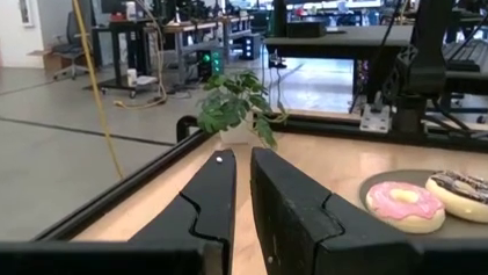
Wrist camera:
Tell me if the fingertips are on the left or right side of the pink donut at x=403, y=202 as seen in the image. left
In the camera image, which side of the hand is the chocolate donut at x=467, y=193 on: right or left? right
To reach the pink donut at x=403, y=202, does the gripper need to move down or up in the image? down
